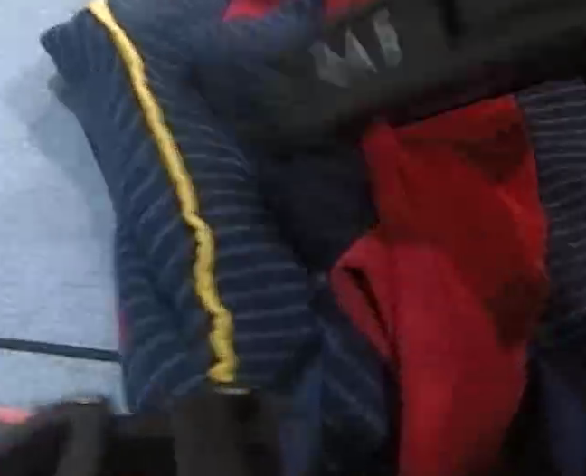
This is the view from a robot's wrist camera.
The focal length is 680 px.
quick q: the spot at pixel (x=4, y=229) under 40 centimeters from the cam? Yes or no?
yes
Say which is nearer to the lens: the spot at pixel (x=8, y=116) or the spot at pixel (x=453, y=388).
the spot at pixel (x=453, y=388)
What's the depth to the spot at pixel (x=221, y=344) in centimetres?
12.8 centimeters
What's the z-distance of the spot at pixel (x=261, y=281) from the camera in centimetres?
13.5 centimeters
